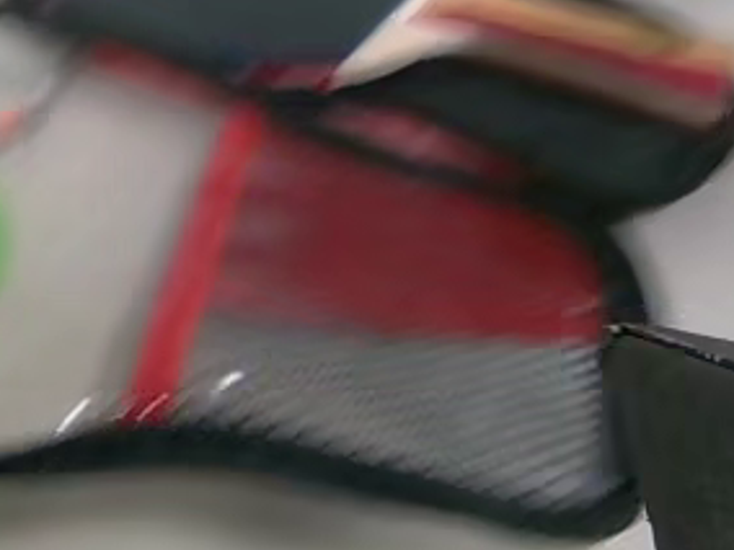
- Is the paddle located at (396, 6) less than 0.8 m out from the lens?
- Yes
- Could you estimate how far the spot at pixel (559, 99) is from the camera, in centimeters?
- Around 32.8 cm
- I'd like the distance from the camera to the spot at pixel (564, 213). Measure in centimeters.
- Around 29.1 cm
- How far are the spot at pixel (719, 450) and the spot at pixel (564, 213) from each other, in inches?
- Around 8.1 in
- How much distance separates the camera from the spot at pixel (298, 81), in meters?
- Around 0.306 m
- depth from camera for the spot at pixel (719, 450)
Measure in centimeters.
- Around 9.0 cm
